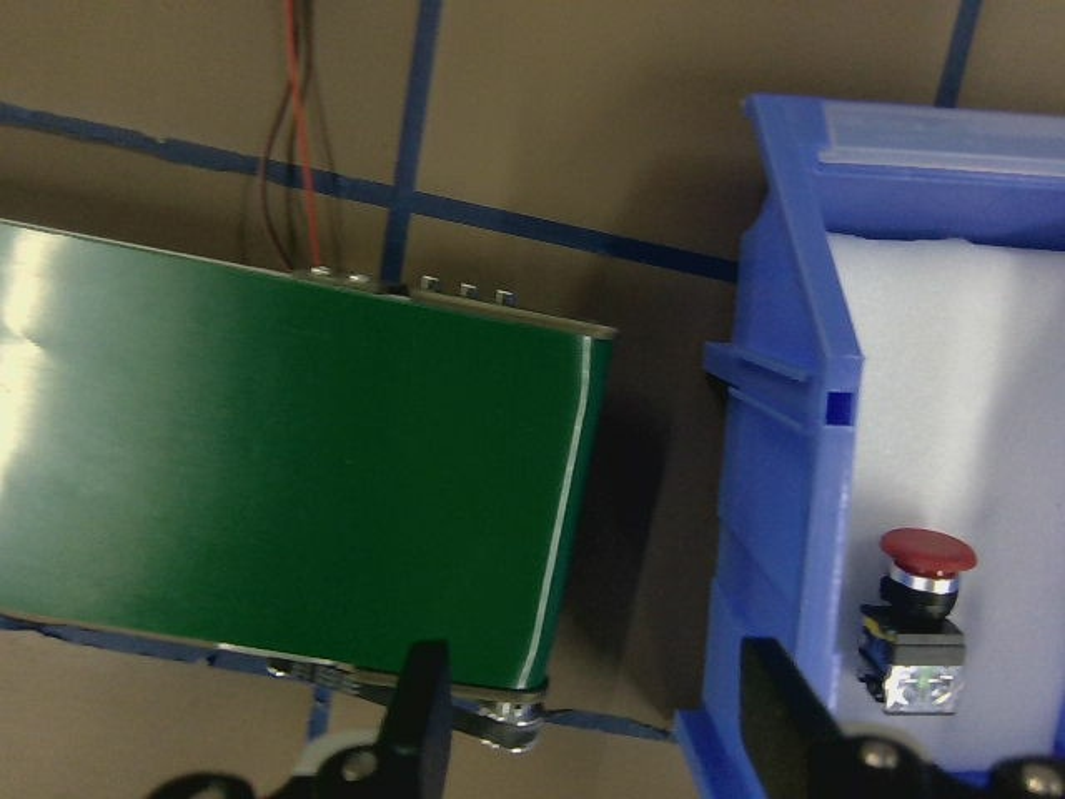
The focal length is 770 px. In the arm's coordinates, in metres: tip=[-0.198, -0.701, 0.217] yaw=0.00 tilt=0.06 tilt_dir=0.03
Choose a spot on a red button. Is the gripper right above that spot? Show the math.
Red button: at (917, 626)
Spot straight below the gripper: (546, 504)
Gap right in the picture: about 0.165 m
Gap up in the picture: about -0.066 m
Picture right, in the arm's axes = (cos(yaw), sin(yaw)) = (cos(0.00), sin(0.00)) = (1.000, 0.000)
Picture up, in the arm's axes = (-sin(yaw), cos(yaw)) = (0.000, 1.000)
Move = gap right * picture right + gap up * picture up = 0.165 * (1.000, 0.000) + (-0.066) * (0.000, 1.000) = (0.165, -0.066) m
Target = tip + move = (-0.198, -0.701) + (0.165, -0.066) = (-0.033, -0.767) m
Length of the move = sqrt(0.165^2 + (-0.066)^2) = 0.178 m
Lined up (within 0.02 m)? 0.178 >= 0.02, so no
